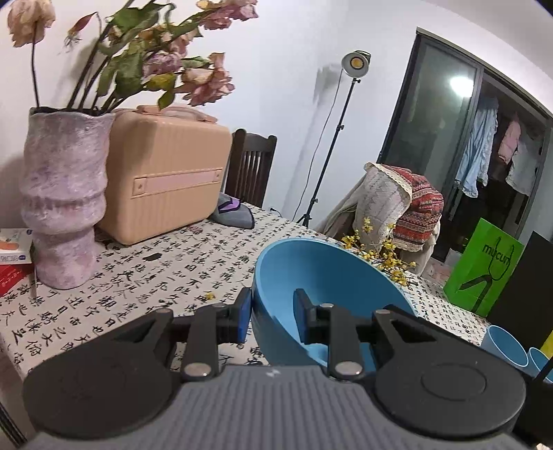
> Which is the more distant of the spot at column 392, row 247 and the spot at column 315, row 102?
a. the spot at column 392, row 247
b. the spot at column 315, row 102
b
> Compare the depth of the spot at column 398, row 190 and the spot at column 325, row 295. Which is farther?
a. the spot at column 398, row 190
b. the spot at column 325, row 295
a
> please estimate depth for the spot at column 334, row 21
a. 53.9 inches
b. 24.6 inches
a
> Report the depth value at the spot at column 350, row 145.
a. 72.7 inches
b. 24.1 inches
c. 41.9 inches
a
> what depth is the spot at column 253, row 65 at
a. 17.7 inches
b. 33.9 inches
b
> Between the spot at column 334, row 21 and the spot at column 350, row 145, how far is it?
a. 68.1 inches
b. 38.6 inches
b
